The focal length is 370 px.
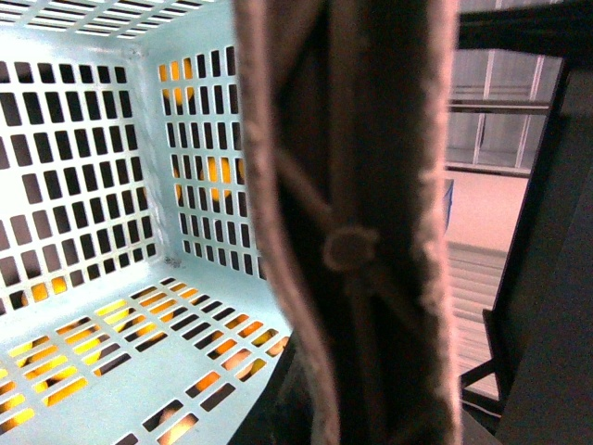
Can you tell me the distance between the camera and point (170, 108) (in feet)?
0.94

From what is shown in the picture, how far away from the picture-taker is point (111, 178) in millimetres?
298

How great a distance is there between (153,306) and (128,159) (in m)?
0.12

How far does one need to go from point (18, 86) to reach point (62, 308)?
16.3 centimetres

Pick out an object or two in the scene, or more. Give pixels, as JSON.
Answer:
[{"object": "slotted floor", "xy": [94, 362]}]

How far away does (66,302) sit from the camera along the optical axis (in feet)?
0.95

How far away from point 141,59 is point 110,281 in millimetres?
182

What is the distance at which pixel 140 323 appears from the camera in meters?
0.28

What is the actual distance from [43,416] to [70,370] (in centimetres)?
3.5

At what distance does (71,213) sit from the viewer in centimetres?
28.2

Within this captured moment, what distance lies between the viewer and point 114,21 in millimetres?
232

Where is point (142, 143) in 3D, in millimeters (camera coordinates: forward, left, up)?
(304, 126, 69)

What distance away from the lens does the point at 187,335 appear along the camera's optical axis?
0.34 m

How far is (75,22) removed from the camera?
0.745 ft

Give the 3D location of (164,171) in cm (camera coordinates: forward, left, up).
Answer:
(30.8, 11.0, 4.7)
